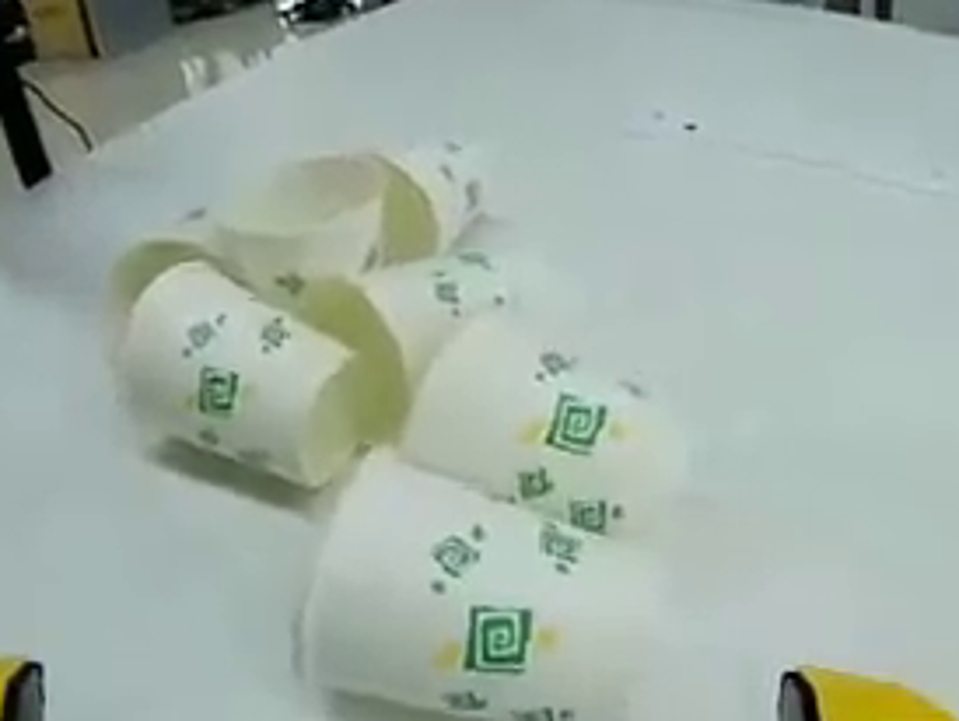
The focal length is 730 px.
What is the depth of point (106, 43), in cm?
405.0
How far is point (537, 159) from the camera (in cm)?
50.1
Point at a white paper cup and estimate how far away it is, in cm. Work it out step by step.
Location: (561, 439)
Edge pixels: (427, 372), (674, 495)
Span in the image = √((674 - 427)² + (495 - 372)²) = 276 px
Physical span ≈ 8.5 cm
Distance from the camera = focal length × physical span / span in the image = 730 × 8.5 / 276 = 22.5 cm
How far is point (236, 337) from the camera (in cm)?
26.6
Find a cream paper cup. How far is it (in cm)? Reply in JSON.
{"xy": [407, 313], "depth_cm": 26.0}
